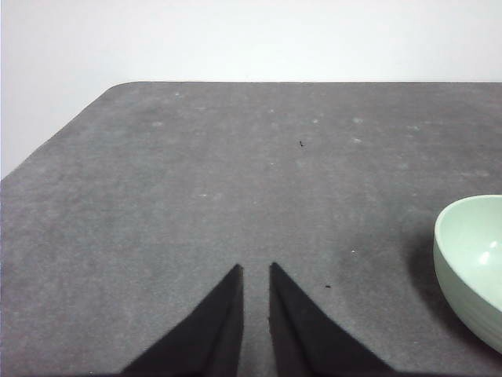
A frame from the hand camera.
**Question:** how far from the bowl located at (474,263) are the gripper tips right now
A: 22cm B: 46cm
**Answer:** A: 22cm

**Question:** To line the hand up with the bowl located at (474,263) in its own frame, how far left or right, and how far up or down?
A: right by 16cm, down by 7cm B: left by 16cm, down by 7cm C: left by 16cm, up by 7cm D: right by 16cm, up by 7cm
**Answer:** A: right by 16cm, down by 7cm

